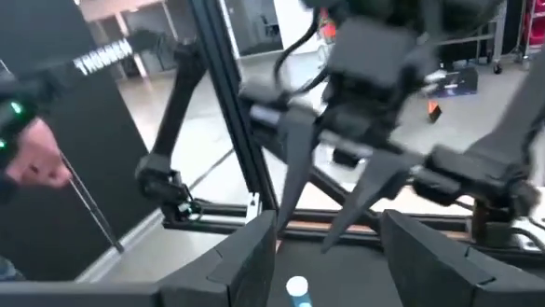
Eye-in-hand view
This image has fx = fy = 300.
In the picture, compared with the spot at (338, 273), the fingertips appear higher.
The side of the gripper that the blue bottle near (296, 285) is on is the left.
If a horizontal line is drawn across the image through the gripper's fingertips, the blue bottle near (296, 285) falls below it.
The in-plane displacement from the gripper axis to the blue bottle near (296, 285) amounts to 0.01 metres to the left and 0.22 metres down.
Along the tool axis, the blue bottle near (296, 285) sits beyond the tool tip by 0.22 metres.
